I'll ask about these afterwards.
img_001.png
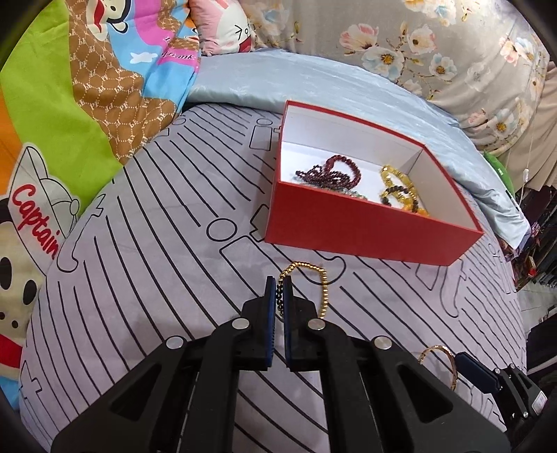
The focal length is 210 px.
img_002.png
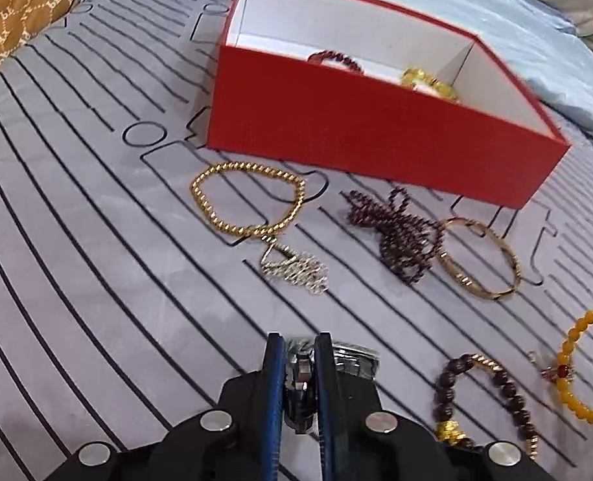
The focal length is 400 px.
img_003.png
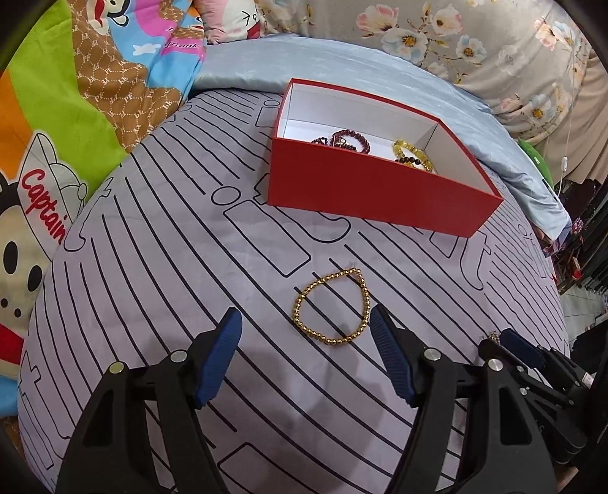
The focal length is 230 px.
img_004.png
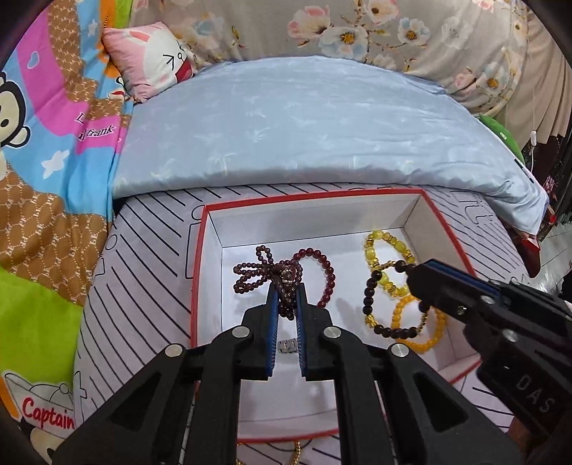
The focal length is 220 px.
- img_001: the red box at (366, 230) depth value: 6 inches
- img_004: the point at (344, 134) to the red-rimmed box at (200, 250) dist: 11 inches
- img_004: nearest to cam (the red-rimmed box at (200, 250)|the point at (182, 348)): the point at (182, 348)
